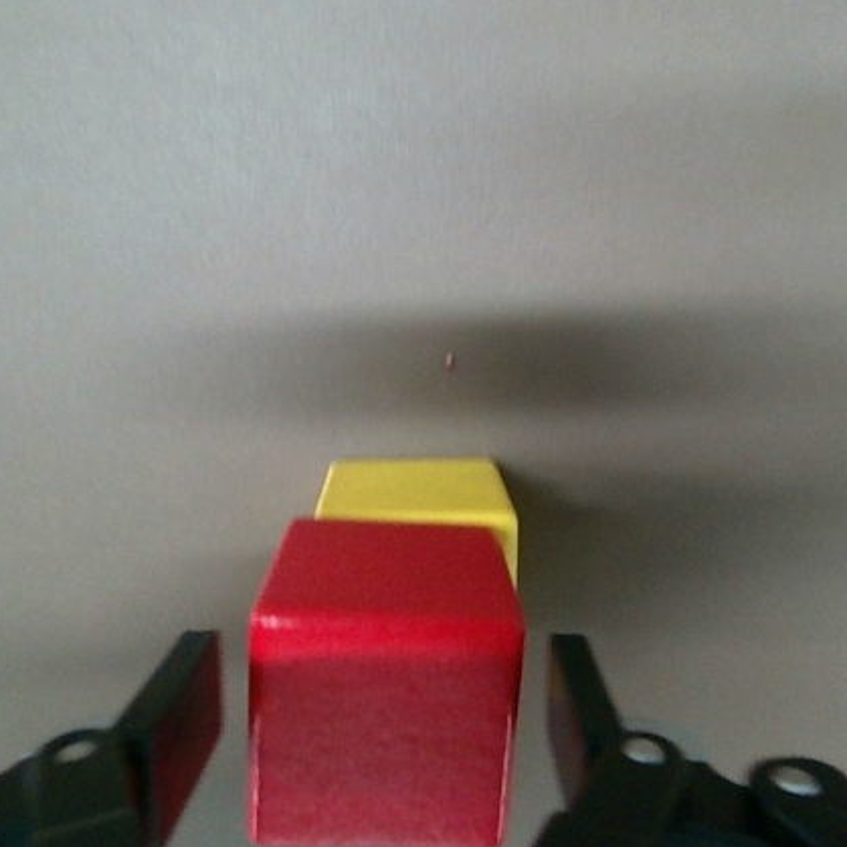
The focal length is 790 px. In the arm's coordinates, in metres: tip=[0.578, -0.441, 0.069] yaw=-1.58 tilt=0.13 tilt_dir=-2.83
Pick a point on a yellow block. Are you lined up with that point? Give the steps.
Yellow block: at (383, 490)
Spot straight below the gripper: (383, 668)
Gap right in the image: about 0.000 m
Gap up in the image: about 0.020 m
Image right, in the arm's axes = (cos(yaw), sin(yaw)) = (cos(-1.58), sin(-1.58)) = (-0.009, -1.000)
Image up, in the arm's axes = (-sin(yaw), cos(yaw)) = (1.000, -0.009)
Move = gap right * image right + gap up * image up = 0.000 * (-0.009, -1.000) + 0.020 * (1.000, -0.009) = (0.020, 0.000) m
Target = tip + move = (0.578, -0.441) + (0.020, 0.000) = (0.598, -0.441) m
Length of the move = sqrt(0.020^2 + 0.000^2) = 0.02000 m
Lined up (within 0.02 m)? 0.02000 >= 0.02, so no
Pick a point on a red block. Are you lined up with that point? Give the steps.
Red block: at (389, 627)
Spot straight below the gripper: (383, 668)
Gap right in the image: about 0.003 m
Gap up in the image: about 0.022 m
Image right, in the arm's axes = (cos(yaw), sin(yaw)) = (cos(-1.58), sin(-1.58)) = (-0.009, -1.000)
Image up, in the arm's axes = (-sin(yaw), cos(yaw)) = (1.000, -0.009)
Move = gap right * image right + gap up * image up = 0.003 * (-0.009, -1.000) + 0.022 * (1.000, -0.009) = (0.022, -0.003) m
Target = tip + move = (0.578, -0.441) + (0.022, -0.003) = (0.600, -0.444) m
Length of the move = sqrt(0.022^2 + (-0.003)^2) = 0.022 m
Lined up (within 0.02 m)? 0.022 >= 0.02, so no
